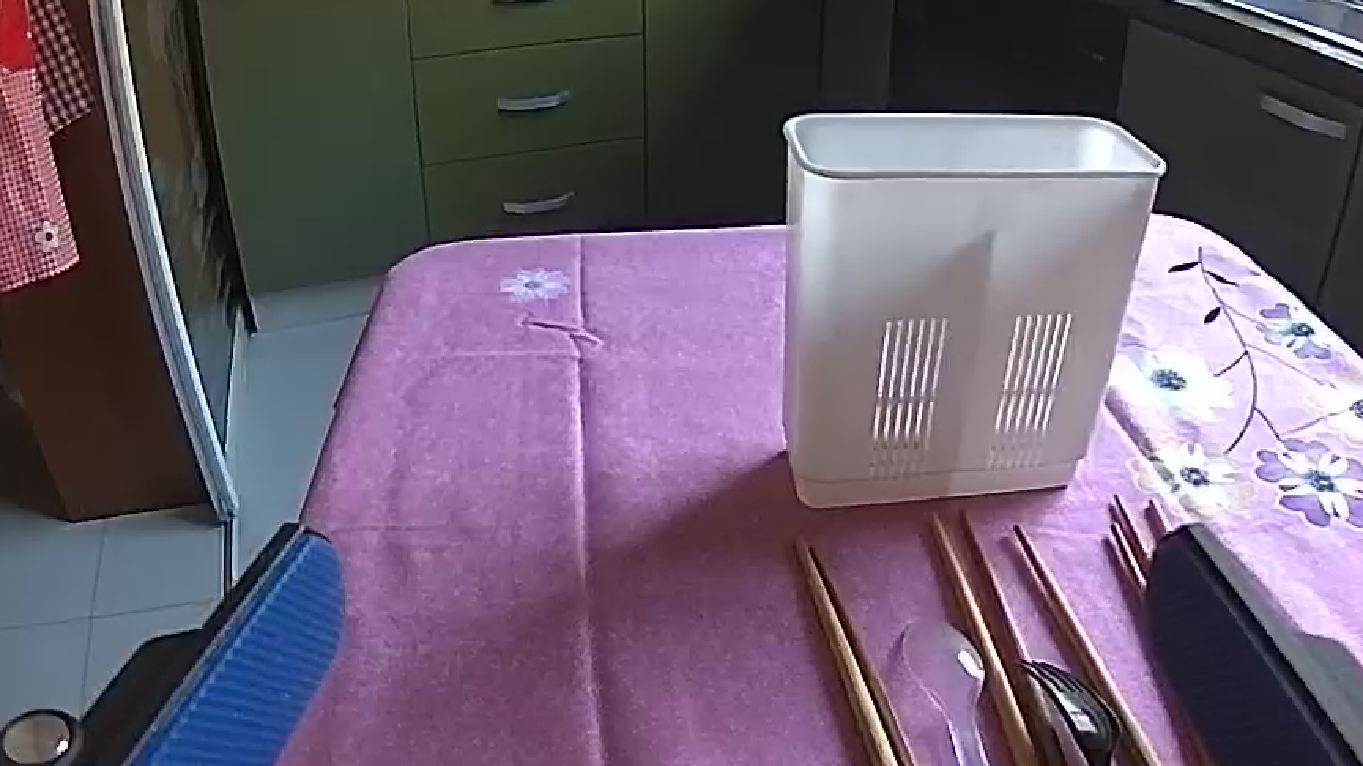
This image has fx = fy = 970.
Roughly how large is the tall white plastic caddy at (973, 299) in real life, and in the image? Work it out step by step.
Physical span ≈ 16.3 cm
Endpoints: (973, 115), (973, 492)
Span in pixels = 492 − 115 = 377 px
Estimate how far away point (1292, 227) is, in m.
1.03
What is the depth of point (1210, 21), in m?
1.09
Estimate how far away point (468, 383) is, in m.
0.49
